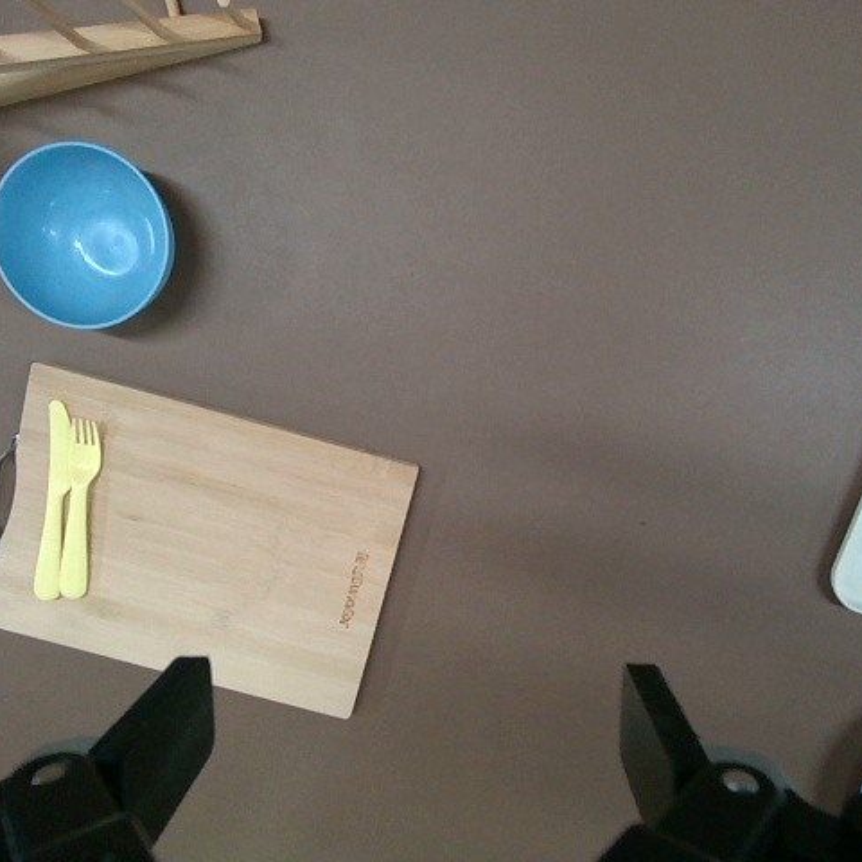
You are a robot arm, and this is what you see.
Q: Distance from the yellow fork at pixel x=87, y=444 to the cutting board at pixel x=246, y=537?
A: 0.151 m
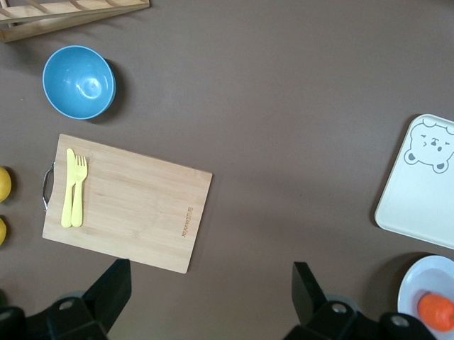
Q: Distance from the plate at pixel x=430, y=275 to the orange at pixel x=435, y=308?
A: 0.068 m
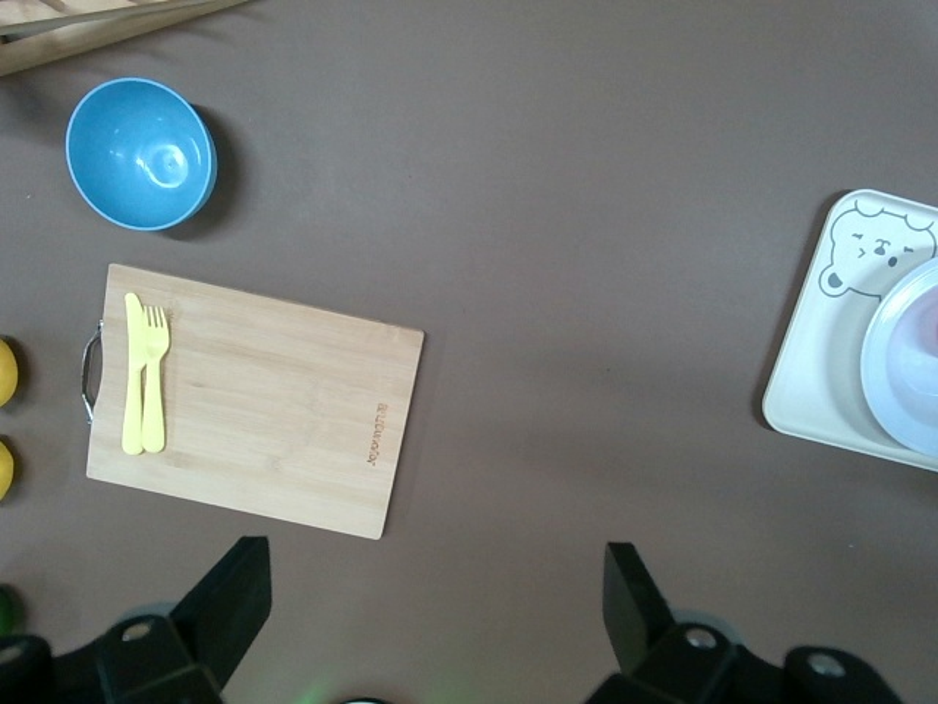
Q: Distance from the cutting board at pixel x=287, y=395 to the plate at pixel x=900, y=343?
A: 0.657 m
